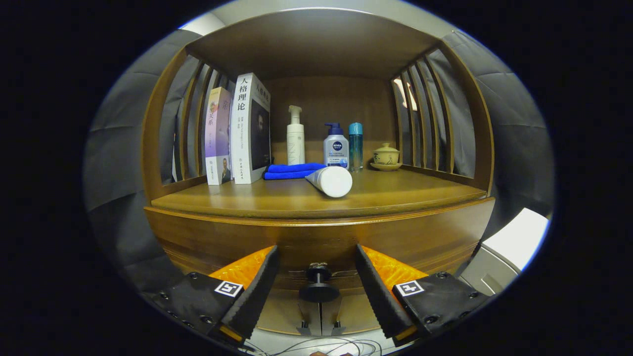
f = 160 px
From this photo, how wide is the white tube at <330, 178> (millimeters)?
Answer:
46
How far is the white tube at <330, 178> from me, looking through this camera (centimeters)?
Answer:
19.3
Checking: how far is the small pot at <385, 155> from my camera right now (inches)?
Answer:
15.7
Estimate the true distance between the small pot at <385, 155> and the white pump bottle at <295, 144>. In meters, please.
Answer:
0.238
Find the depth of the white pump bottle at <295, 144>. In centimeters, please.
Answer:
38.9
